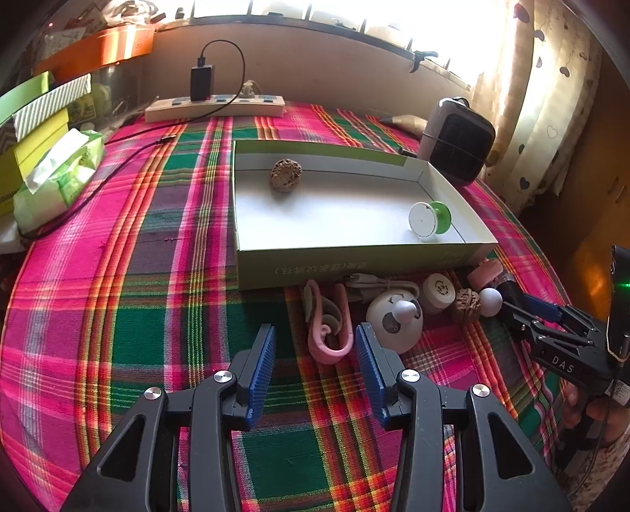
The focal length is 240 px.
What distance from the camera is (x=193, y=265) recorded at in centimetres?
14.9

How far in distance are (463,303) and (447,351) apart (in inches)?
1.48

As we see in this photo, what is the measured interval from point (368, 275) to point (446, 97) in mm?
728

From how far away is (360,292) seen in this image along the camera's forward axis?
15.5cm

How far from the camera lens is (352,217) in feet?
0.697

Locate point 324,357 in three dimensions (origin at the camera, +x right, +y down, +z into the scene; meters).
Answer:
(0.005, 0.046, 0.119)

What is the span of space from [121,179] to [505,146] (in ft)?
2.422

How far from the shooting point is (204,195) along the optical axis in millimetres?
195

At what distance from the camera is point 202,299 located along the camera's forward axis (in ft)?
0.448

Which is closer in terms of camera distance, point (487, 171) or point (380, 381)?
point (380, 381)

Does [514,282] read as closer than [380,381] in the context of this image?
No

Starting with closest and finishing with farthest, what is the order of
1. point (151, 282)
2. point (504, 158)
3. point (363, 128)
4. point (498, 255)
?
point (151, 282) → point (498, 255) → point (363, 128) → point (504, 158)

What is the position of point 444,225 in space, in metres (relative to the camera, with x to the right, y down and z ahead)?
(0.123, -0.041, 0.204)

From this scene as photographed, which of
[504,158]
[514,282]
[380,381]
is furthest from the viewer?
[504,158]

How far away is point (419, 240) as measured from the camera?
0.217m

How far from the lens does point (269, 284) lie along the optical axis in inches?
5.77

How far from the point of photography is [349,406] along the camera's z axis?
0.116 metres

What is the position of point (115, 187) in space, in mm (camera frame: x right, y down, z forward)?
(-207, -84, 179)

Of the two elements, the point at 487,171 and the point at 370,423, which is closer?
the point at 370,423

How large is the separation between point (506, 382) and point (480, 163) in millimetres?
329

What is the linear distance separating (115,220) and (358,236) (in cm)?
21.4

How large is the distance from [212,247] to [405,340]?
143mm

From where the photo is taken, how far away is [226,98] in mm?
333
